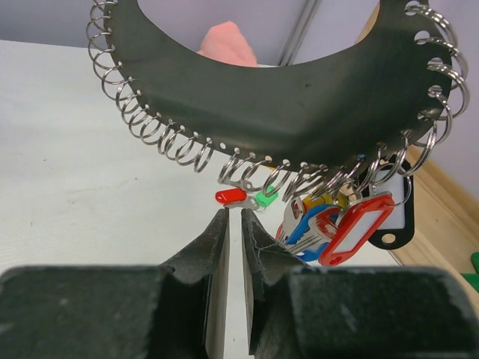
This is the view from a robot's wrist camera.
In a depth map from this camera where larger values mean farther, would the key tag at 364,215 have a smaller value than the red tag at 235,194?
A: no
B: yes
B

Cutting a strip off one side of this photo to lose the red tag at 235,194 but keep the key tag at 364,215, which side should I cut, right or left?
A: left
B: right
A

Which way would a fan aimed from the key tag at 364,215 at the red tag at 235,194 push the air, right or left as seen by the camera?
A: left
B: right
A

